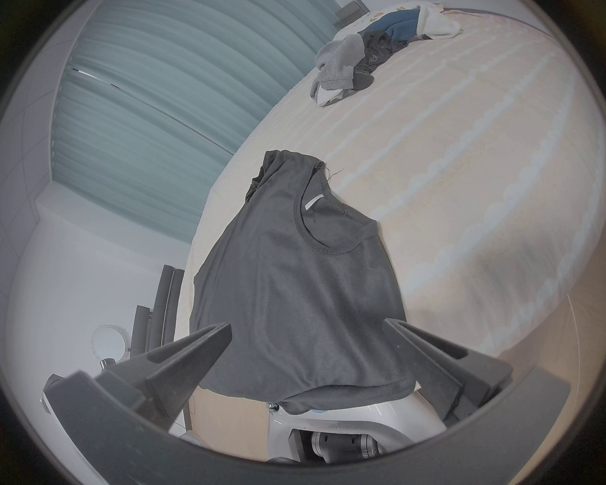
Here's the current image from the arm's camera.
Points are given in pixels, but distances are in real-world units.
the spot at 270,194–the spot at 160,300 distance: 227.8 cm.
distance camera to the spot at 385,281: 13.4 cm.
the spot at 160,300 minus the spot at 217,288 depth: 120.8 cm.
